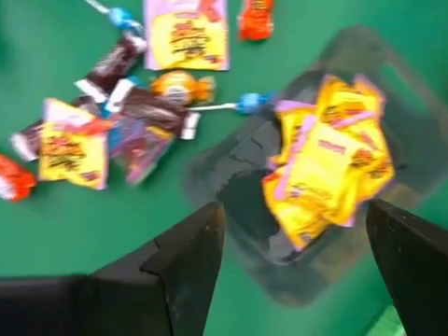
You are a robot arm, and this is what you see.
### quick check: gripper to the left of the yellow Sour Patch packet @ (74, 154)? Reply YES or NO.
NO

### moving the gripper 20 centimetres forward: do the fingertips end up short of the yellow Sour Patch packet? Reply YES or NO.
NO

